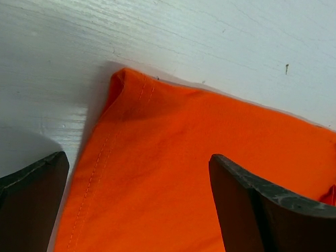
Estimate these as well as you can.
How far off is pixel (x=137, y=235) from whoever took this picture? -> 21.6 cm
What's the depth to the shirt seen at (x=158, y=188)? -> 20.3 cm
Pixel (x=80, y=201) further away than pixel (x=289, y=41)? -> No
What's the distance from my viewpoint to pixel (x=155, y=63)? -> 15.2 cm
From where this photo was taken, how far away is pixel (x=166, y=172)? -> 19.9 cm
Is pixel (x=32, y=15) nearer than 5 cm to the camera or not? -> No
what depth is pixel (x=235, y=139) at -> 23.0 cm
